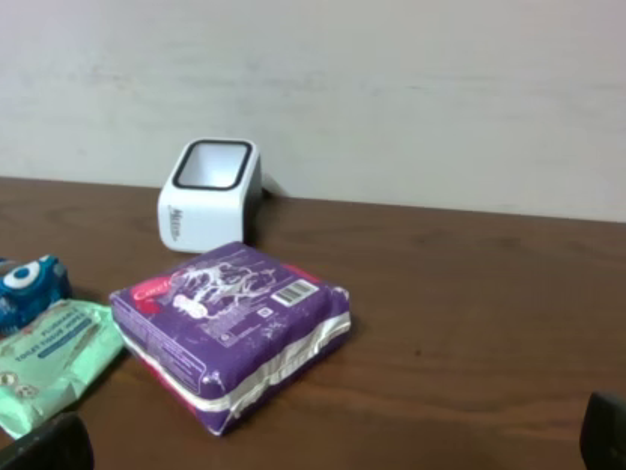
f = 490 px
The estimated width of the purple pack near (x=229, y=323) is 5 inches.
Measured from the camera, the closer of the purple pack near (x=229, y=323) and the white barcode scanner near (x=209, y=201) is the purple pack.
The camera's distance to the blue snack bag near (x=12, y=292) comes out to 14 inches.
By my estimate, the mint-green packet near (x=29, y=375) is 12 inches from the camera.
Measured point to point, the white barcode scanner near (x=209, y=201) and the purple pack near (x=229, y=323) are 8 inches apart.
